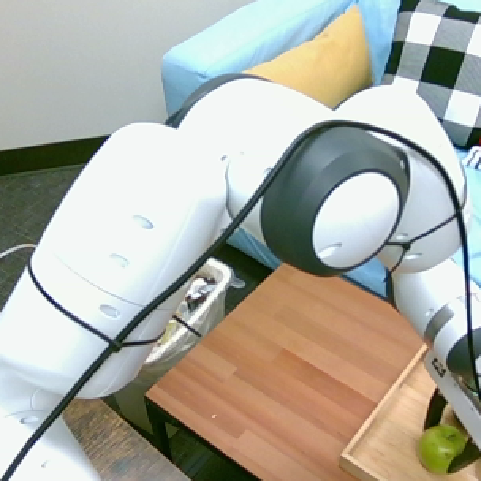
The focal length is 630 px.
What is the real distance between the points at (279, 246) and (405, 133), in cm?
14.8
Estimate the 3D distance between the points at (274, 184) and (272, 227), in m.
0.03
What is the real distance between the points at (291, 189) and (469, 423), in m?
0.60
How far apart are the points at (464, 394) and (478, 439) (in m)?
0.06
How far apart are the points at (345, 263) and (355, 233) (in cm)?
2.6
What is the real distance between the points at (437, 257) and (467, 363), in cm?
20.8
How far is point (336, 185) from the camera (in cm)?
39.1
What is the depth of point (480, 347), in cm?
70.6
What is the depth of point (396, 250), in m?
0.56
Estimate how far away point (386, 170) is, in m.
0.41
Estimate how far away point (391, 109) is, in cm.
48.6
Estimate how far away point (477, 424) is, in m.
0.85
